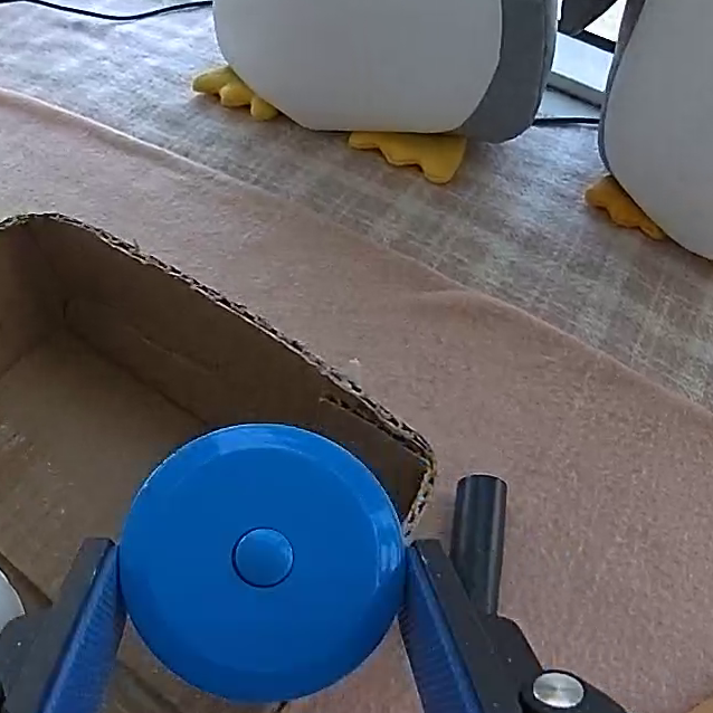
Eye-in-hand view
The depth of the cardboard box at pixel (10, 395) relative to the round blue plastic disc at pixel (258, 547), from the camera's perspective: farther.
Horizontal move in the image needed to bring the round blue plastic disc at pixel (258, 547) to the cardboard box at pixel (10, 395): left.
the on-screen vertical direction for getting the round blue plastic disc at pixel (258, 547) to the cardboard box at pixel (10, 395) is up
